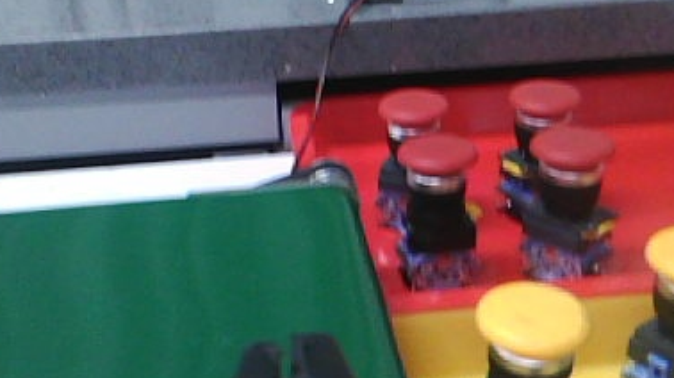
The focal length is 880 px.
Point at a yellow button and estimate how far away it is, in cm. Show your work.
Position in the image: (530, 318)
Edges: (476, 320), (587, 320)
Apparent span = 587 - 476 = 111 px
Physical span ~ 3.6 cm
Depth = focal length * physical span / apparent span = 880 * 3.6 / 111 = 28.5 cm
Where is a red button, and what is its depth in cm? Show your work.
Position in the image: (439, 154)
Edges: (398, 155), (476, 155)
Apparent span = 476 - 398 = 78 px
Physical span ~ 3.6 cm
Depth = focal length * physical span / apparent span = 880 * 3.6 / 78 = 40.6 cm
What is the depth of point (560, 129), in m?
0.429
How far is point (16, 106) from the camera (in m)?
0.580
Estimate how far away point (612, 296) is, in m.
0.383
